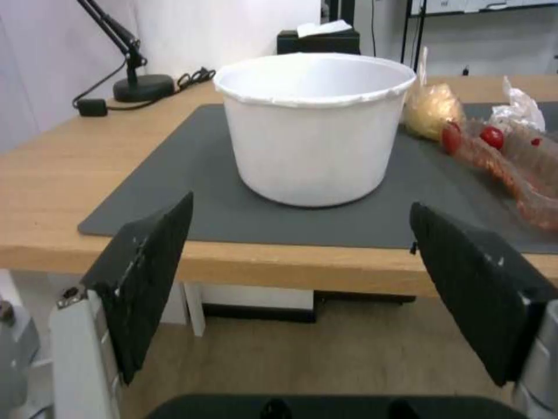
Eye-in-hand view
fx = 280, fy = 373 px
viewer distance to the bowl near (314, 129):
0.27 m.
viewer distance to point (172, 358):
1.17 m.
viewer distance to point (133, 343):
0.08 m.
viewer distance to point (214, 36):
0.83 m.
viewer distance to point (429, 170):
0.38 m.
